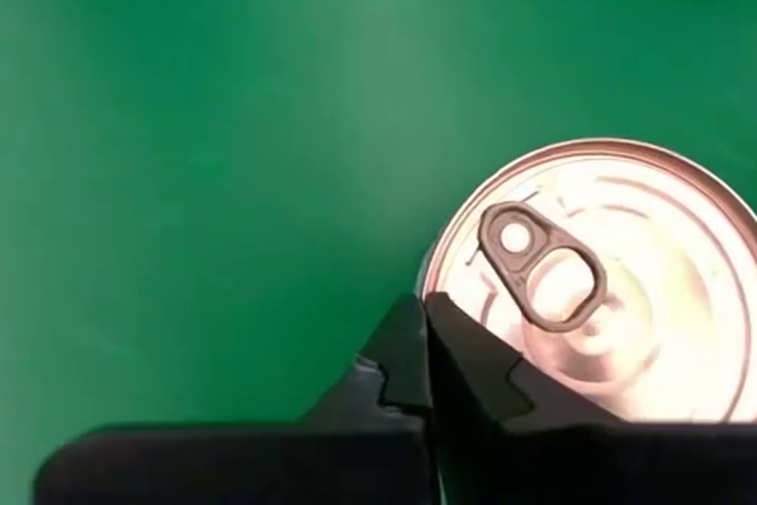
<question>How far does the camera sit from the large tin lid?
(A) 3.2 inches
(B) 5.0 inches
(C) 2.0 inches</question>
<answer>B</answer>
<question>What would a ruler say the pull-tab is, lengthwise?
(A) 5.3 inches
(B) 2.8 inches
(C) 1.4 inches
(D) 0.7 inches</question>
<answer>C</answer>
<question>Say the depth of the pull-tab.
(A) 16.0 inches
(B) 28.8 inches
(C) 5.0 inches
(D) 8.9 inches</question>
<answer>C</answer>
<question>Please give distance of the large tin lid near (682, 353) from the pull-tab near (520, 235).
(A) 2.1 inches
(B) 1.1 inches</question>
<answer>A</answer>
